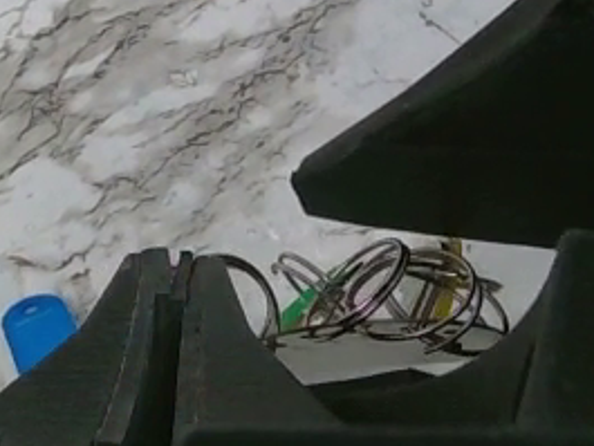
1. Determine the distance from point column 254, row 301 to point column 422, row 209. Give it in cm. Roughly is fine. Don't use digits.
fourteen centimetres
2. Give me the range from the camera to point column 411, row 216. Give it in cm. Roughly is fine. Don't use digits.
nineteen centimetres
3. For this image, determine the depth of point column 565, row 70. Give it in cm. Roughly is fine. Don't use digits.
fourteen centimetres
